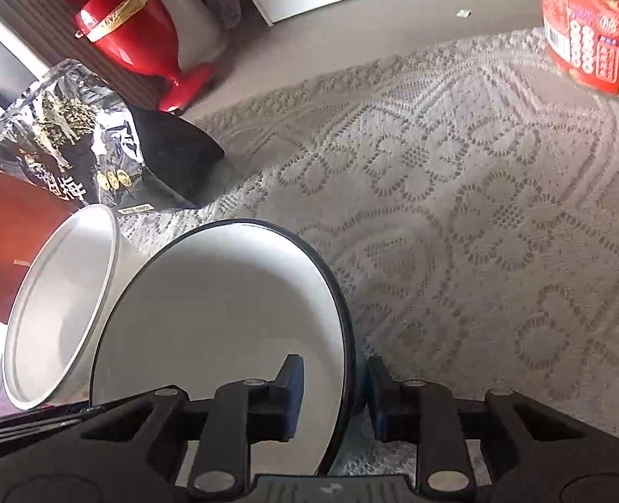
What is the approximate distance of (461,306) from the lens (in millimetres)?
185

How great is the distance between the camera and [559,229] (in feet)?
0.583

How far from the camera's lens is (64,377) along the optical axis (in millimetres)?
174

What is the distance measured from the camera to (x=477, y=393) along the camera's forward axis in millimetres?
162

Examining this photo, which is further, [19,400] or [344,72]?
[344,72]

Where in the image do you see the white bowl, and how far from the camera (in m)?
[60, 306], 0.277 m

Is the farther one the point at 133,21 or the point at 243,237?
the point at 133,21

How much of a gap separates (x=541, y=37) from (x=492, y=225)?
0.189 m

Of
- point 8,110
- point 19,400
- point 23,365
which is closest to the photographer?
point 19,400

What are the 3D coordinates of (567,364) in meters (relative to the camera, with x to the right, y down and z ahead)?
(0.117, 0.050, 0.147)

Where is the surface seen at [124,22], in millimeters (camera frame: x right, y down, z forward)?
(-575, -707, 978)

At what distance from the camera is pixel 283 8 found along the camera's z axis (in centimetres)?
131.4

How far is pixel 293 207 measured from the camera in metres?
0.268

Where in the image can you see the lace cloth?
(486,231)

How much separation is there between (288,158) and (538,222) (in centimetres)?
18.3

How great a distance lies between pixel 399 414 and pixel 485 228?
141 mm

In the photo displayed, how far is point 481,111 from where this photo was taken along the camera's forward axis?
23.5cm

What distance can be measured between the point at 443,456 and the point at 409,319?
0.448 feet

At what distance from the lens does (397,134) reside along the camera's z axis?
0.257 meters
